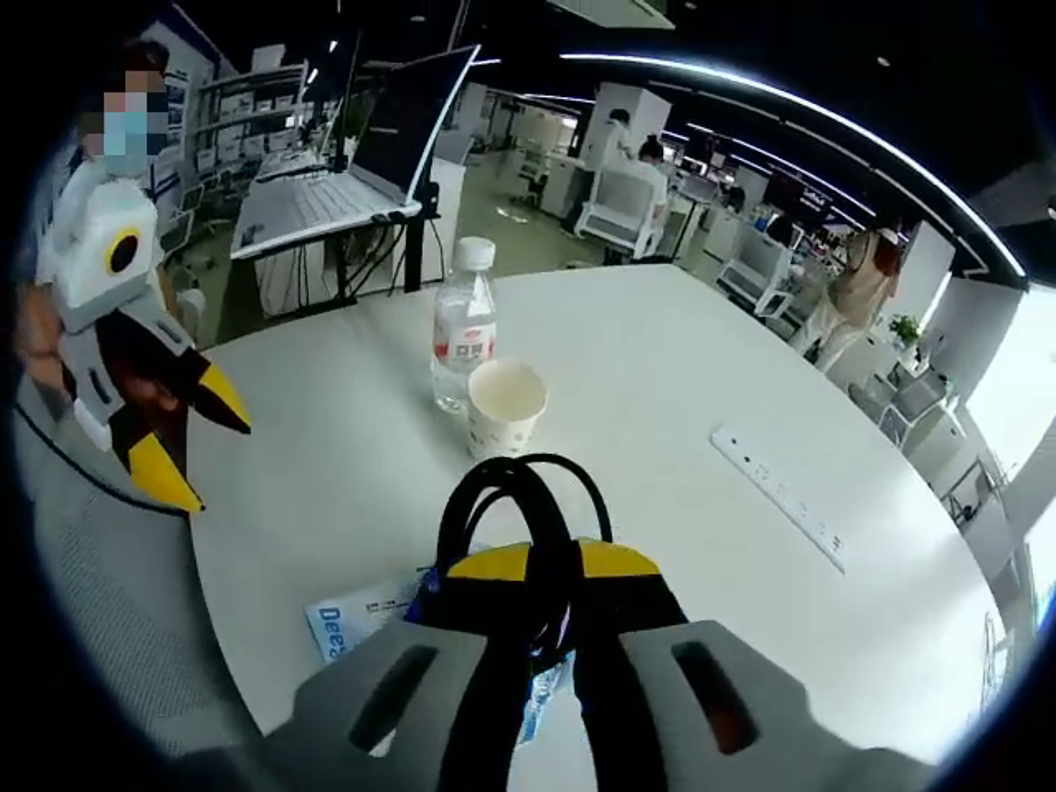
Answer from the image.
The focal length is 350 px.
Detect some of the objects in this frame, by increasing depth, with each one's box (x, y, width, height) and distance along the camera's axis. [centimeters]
- blue white plastic packet: [305, 573, 269, 171], 16.3 cm
- clear plastic bottle: [432, 238, 65, 174], 28.3 cm
- white paper cup: [467, 360, 81, 100], 29.4 cm
- laptop: [231, 46, 247, 215], 37.3 cm
- white power strip: [711, 426, 134, 148], 42.7 cm
- white office chair: [716, 228, 78, 90], 213.1 cm
- white office chair: [576, 170, 86, 89], 215.0 cm
- white office chair: [503, 142, 45, 59], 397.5 cm

